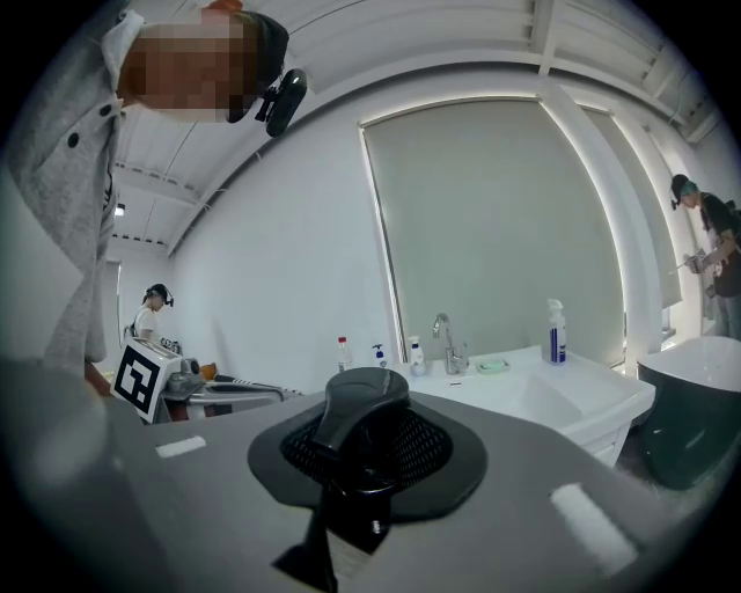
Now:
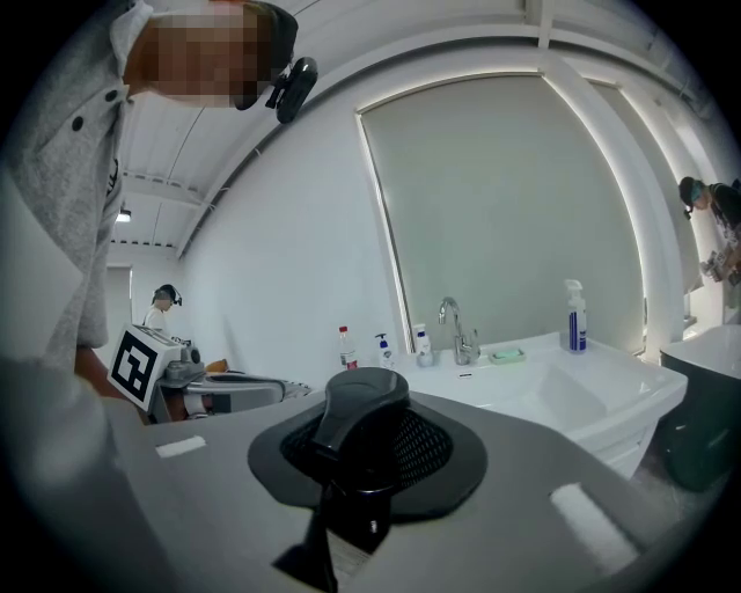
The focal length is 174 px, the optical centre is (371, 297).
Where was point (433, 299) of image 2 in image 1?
[428, 315]
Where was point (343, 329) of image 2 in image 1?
[342, 340]
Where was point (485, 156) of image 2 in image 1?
[480, 179]
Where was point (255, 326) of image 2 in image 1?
[248, 331]
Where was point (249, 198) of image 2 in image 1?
[247, 202]
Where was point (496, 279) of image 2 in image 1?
[484, 295]
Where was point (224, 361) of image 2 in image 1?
[213, 365]
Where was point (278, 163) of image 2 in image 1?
[279, 169]
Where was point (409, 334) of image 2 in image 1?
[402, 344]
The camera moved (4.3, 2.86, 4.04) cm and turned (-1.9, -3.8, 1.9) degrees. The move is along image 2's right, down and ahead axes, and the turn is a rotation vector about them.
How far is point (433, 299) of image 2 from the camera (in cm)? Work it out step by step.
In image 1: (428, 315)
Lens distortion: small
Corrected for the turn = (428, 315) rotated by (1.9, 3.8, -1.9) degrees = (441, 307)
Parallax in x = 441 - 433 = 8 px, too small to triangulate
Depth by eye ≈ 87.9 cm
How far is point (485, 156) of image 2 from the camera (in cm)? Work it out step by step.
In image 1: (480, 179)
Lens distortion: too large to triangulate
Depth by eye ≈ 70.1 cm
